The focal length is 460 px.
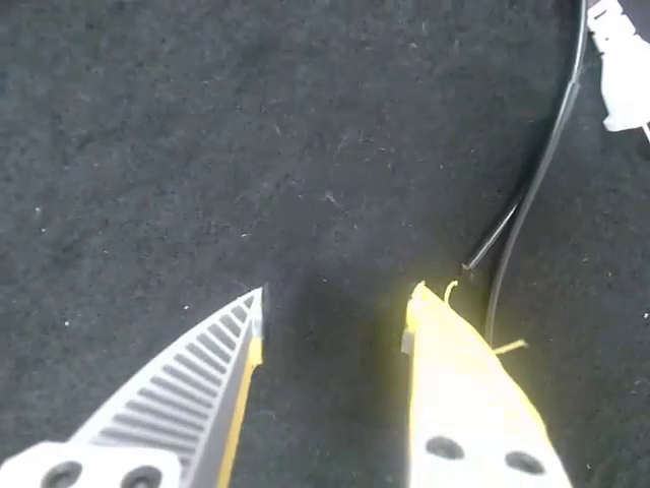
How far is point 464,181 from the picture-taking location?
145 millimetres

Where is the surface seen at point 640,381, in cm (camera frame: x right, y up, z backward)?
(11.0, -4.9, -15.5)

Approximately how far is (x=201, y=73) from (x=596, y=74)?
127 mm

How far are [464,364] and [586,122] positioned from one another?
10.3 cm

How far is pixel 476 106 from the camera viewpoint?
149mm

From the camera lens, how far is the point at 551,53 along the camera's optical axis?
0.491 feet

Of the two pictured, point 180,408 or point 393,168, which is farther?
point 393,168

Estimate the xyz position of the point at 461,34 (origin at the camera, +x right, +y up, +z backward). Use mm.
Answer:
(47, 63, -146)

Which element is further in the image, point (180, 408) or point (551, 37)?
point (551, 37)

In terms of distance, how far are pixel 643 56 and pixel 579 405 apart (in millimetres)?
115

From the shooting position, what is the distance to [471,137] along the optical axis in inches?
5.85

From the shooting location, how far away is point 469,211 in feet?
0.473

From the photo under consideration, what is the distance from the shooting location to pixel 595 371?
0.152 metres

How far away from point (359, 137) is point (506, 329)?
7.7cm

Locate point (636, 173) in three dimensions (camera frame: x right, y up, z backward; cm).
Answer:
(10.7, 2.1, -15.4)

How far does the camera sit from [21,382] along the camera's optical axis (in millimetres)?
137

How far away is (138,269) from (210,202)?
0.029m

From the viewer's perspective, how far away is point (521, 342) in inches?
5.82

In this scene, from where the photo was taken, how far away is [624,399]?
0.155m

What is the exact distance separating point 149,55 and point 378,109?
7.1 centimetres
